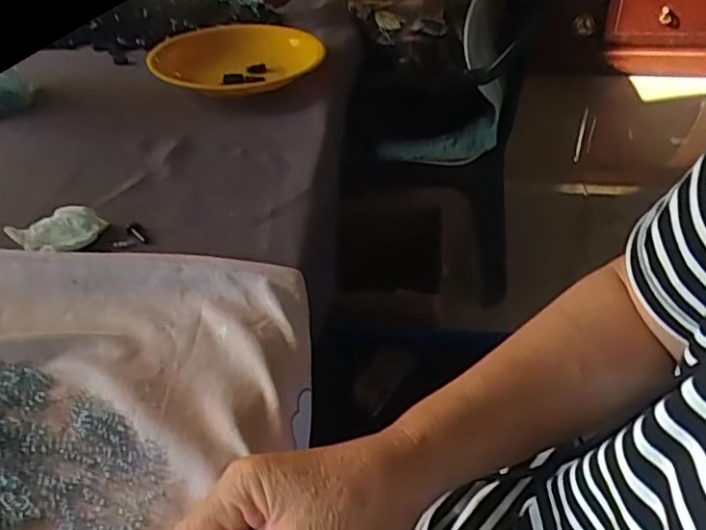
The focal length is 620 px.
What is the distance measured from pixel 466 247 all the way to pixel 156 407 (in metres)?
0.777

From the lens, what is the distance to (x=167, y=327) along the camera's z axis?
50.3cm

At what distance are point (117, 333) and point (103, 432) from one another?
0.319 feet

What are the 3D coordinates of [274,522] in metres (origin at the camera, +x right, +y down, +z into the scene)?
(-0.035, 0.115, 0.275)

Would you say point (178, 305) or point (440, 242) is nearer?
point (178, 305)

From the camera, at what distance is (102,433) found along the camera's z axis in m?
0.420

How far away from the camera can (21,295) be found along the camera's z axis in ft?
1.691

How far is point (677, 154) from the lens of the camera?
201.5 centimetres

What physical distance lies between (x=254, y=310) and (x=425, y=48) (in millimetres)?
595

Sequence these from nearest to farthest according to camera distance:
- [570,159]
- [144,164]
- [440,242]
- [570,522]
1. [570,522]
2. [144,164]
3. [440,242]
4. [570,159]

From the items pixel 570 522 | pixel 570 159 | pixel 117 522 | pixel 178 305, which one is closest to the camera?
pixel 570 522

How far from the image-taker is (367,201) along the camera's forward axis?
1030 mm

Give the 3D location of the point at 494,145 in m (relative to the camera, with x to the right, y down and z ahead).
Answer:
(0.236, -0.198, 1.028)

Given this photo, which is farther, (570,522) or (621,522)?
(570,522)

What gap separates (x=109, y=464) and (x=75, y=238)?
243 mm

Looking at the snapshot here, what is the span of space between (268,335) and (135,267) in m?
0.141

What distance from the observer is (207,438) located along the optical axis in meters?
0.417

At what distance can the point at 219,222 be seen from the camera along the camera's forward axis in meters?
0.605

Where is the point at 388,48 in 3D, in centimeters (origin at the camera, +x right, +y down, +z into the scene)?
(5.5, -33.5, 95.7)

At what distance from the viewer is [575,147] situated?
2.162 meters

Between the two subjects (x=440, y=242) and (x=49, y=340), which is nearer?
(x=49, y=340)

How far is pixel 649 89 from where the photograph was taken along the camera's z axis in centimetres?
191.0

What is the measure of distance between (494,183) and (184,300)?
2.261ft
